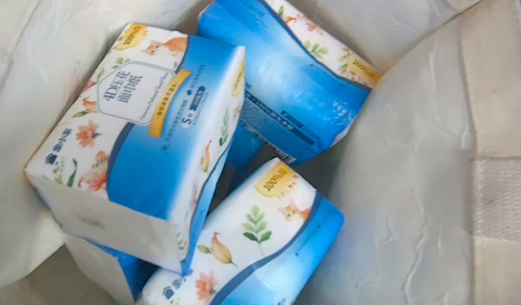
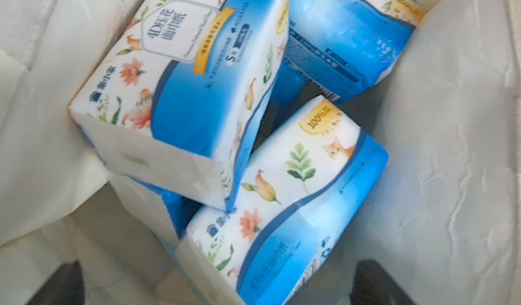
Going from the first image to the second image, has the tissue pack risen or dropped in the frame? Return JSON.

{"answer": "risen"}

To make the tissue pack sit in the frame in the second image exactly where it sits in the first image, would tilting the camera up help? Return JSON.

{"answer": "yes"}

